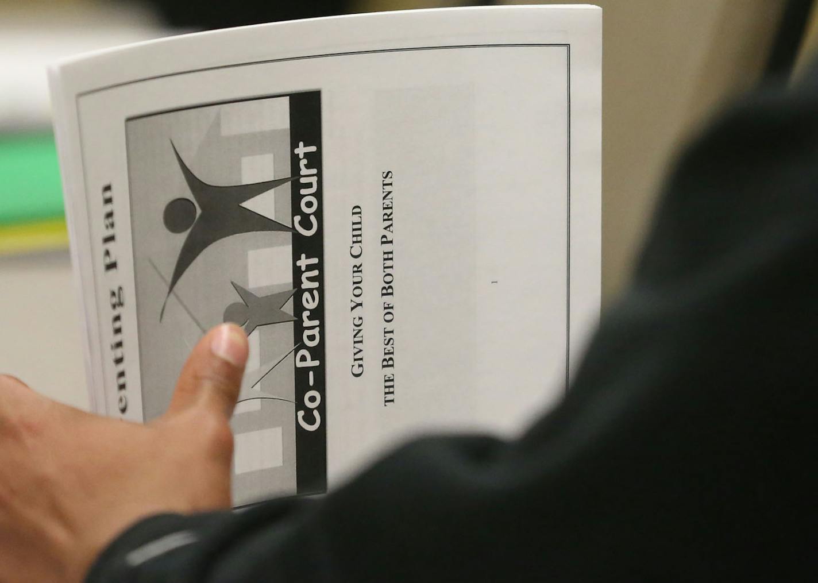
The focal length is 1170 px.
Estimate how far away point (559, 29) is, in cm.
45.8
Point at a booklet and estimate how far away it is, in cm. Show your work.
Location: (340, 222)
Edges: (74, 247), (598, 202)
Size in pixels = √((598 - 74)² + (247 - 202)²) = 526 px
Actual size ≈ 21.0 cm
Depth = focal length × actual size / size in pixels = 1170 × 21.0 / 526 = 46.7 cm
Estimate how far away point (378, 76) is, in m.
0.46
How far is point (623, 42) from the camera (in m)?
0.50
